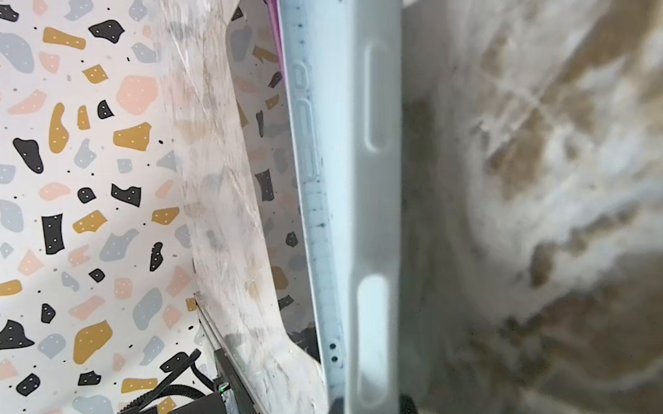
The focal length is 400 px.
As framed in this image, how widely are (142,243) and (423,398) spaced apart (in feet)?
2.101

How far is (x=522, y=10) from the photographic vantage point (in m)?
0.065

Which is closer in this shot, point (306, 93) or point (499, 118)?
point (499, 118)

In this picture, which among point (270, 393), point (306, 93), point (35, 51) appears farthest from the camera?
point (35, 51)

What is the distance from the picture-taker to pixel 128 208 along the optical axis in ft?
2.163

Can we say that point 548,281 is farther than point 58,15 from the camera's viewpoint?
No

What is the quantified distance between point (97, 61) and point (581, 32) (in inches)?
28.09

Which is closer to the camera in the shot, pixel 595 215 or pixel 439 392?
pixel 595 215

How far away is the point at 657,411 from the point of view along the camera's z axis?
5.7 cm

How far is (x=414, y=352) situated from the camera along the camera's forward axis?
0.384 feet

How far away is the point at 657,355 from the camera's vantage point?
0.183 feet

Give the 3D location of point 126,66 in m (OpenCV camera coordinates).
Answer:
(-0.313, -0.206, 0.644)

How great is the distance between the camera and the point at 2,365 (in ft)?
2.008

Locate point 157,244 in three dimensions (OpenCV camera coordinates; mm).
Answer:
(-275, 54, 678)

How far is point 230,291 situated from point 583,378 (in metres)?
0.346

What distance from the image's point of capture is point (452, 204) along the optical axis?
9.0 centimetres

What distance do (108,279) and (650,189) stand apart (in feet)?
2.368

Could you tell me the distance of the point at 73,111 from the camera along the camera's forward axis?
623 millimetres

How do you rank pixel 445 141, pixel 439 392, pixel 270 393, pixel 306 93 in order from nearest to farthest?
1. pixel 445 141
2. pixel 439 392
3. pixel 306 93
4. pixel 270 393

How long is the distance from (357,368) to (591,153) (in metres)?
0.053

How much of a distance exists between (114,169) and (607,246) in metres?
0.698

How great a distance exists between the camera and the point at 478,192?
0.082 meters

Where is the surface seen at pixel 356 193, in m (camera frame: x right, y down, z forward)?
(0.005, -0.002, 0.072)
